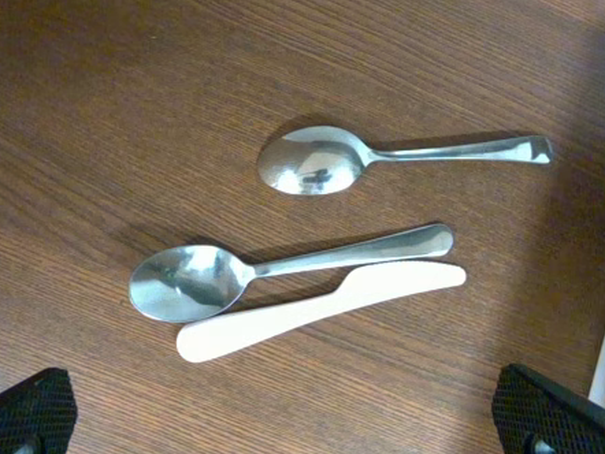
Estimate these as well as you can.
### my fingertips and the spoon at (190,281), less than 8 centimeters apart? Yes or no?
No.

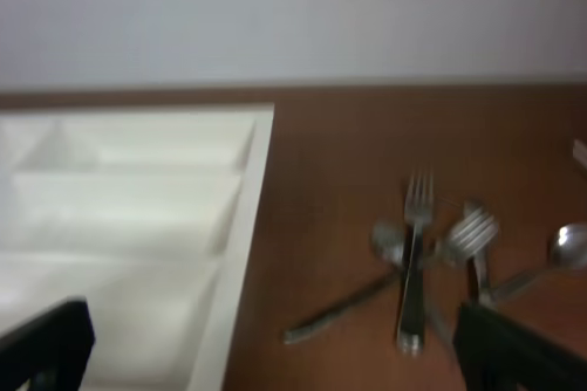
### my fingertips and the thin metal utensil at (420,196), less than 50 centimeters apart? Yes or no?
Yes.

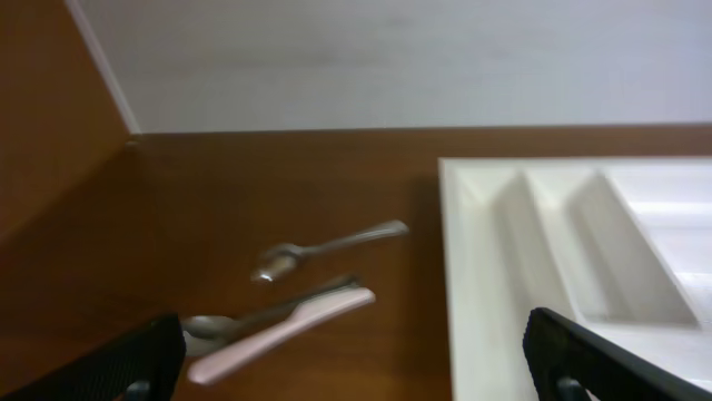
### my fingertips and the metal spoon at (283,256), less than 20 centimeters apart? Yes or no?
No.

